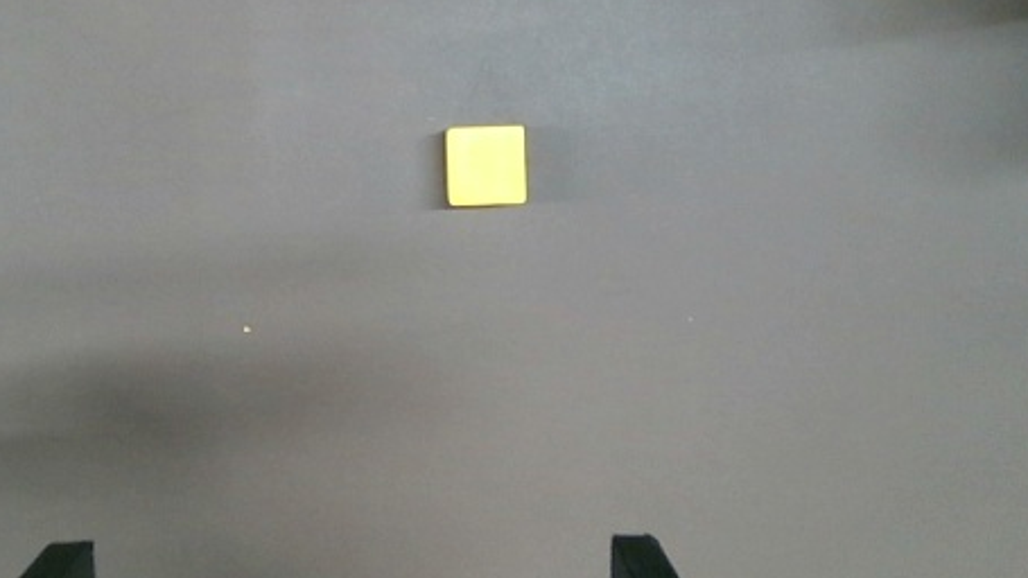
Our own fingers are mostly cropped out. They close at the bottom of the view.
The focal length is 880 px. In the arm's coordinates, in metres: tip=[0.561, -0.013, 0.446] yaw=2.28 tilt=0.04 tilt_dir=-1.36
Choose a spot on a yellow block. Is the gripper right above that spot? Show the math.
Yellow block: at (484, 154)
Going straight down, the gripper lands at: (414, 260)
Offset right in the picture: about 0.047 m
Offset up in the picture: about 0.072 m
Picture right, in the arm's axes = (cos(yaw), sin(yaw)) = (cos(2.28), sin(2.28)) = (-0.651, 0.759)
Picture up, in the arm's axes = (-sin(yaw), cos(yaw)) = (-0.759, -0.651)
Move = offset right * picture right + offset up * picture up = 0.047 * (-0.651, 0.759) + 0.072 * (-0.759, -0.651) = (-0.085, -0.011) m
Goal = tip + move = (0.561, -0.013) + (-0.085, -0.011) = (0.476, -0.024) m
Distance to move = sqrt((-0.085)^2 + (-0.011)^2) = 0.086 m
Lined up (within 0.02 m)? 0.086 >= 0.02, so no
